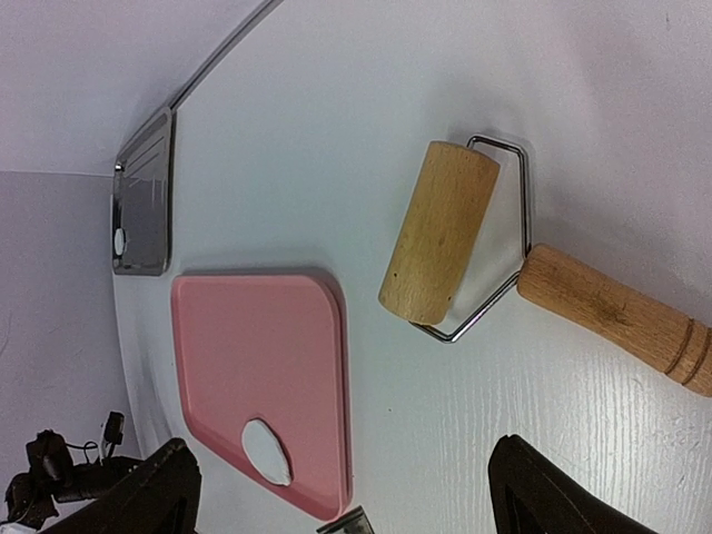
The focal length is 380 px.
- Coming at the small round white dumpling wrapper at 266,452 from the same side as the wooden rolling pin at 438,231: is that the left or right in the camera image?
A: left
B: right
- B
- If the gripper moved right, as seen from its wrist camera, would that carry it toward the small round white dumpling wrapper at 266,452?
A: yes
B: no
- B
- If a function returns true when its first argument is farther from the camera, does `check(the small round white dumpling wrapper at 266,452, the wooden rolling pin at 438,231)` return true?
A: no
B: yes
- B
